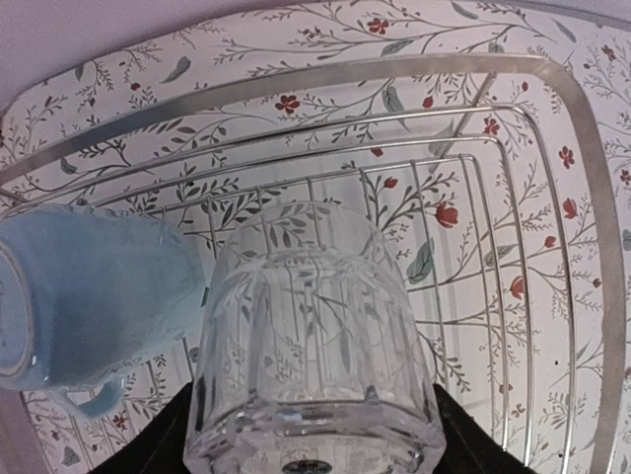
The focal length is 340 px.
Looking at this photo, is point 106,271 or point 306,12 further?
point 306,12

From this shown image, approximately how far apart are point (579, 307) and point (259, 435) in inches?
10.01

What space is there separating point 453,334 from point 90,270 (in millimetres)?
205

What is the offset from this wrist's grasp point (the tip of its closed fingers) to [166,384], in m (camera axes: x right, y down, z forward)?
(-0.105, 0.057, 0.116)

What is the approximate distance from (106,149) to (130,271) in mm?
154

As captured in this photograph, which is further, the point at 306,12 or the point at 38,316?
the point at 306,12

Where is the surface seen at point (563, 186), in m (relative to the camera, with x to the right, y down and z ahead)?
(0.187, -0.034, 0.201)

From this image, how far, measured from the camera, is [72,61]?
0.224 meters

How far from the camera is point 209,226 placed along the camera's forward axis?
21.2 centimetres

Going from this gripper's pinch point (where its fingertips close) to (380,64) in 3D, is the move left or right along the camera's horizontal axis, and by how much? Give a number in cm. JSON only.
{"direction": "right", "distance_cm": 2.2}

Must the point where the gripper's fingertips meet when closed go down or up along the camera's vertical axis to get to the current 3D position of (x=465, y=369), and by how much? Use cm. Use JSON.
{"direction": "down", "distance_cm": 4.1}

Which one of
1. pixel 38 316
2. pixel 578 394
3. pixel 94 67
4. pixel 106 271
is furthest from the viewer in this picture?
pixel 94 67

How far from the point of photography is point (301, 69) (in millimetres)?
100

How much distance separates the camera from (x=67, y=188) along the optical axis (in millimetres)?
220

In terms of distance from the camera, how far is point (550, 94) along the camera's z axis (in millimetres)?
204

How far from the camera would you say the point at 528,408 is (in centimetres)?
19.5

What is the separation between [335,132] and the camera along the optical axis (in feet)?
0.692

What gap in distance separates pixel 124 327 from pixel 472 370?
0.688ft

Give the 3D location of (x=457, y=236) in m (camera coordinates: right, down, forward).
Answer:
(0.094, 0.003, 0.204)

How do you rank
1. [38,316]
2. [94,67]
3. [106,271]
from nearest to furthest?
[38,316] → [106,271] → [94,67]

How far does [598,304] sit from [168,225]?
0.330 metres

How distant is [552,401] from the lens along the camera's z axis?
0.635ft

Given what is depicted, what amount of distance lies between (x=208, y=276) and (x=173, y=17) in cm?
20.5

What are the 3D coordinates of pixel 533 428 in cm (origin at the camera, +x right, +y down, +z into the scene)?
(17.4, 15.3, 19.3)

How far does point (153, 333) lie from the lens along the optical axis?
0.134m

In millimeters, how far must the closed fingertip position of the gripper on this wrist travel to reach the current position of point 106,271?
83

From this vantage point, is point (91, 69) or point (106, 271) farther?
point (91, 69)
